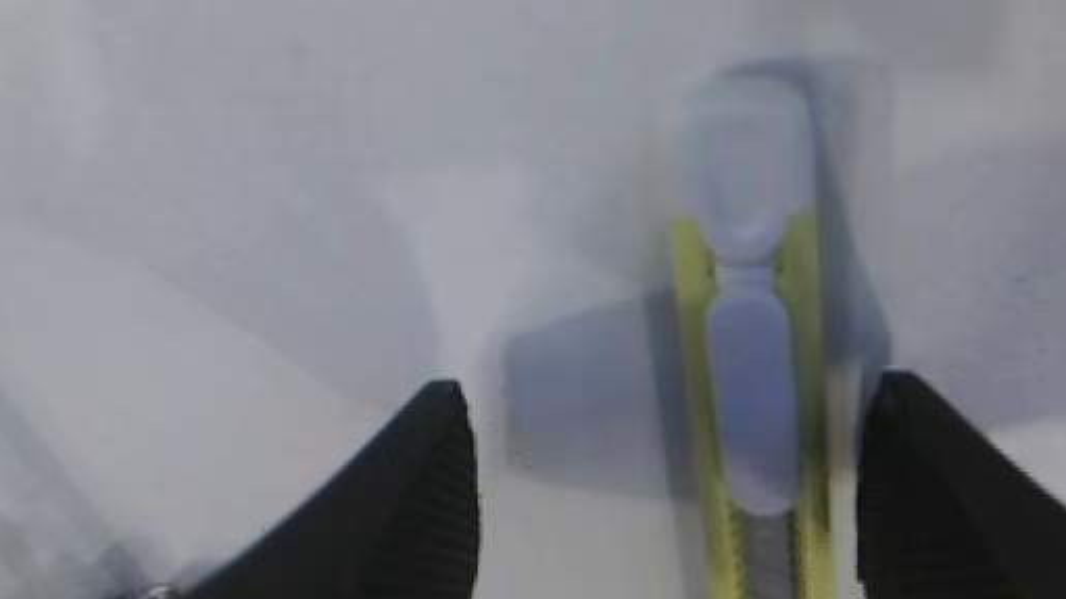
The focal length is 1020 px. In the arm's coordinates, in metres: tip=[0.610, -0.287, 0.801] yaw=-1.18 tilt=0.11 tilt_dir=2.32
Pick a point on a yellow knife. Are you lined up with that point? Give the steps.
Yellow knife: pixel (754, 422)
Where the gripper would land: (663, 385)
Offset right in the picture ≈ 0.010 m
Offset up in the picture ≈ 0.004 m
Picture right, in the arm's axes = (cos(yaw), sin(yaw)) = (cos(-1.18), sin(-1.18)) = (0.381, -0.925)
Picture up, in the arm's axes = (-sin(yaw), cos(yaw)) = (0.925, 0.381)
Move = offset right * picture right + offset up * picture up = 0.010 * (0.381, -0.925) + 0.004 * (0.925, 0.381) = (0.008, -0.008) m
Target = tip + move = (0.610, -0.287) + (0.008, -0.008) = (0.618, -0.295) m
Length of the move = sqrt(0.008^2 + (-0.008)^2) = 0.011 m
Lined up (within 0.02 m)? 0.011 < 0.02, so yes
